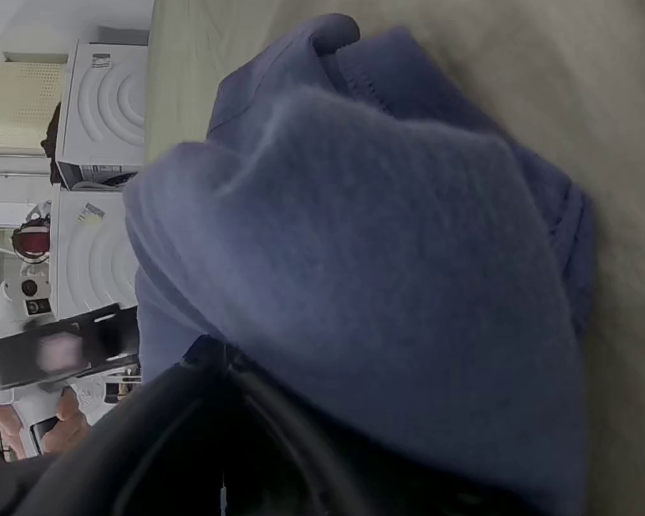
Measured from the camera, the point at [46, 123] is 117.1 cm away.
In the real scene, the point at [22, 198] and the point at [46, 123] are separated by 77.3 cm, point to point.
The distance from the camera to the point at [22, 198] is 161.3 cm.
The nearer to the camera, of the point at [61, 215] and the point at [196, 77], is the point at [196, 77].
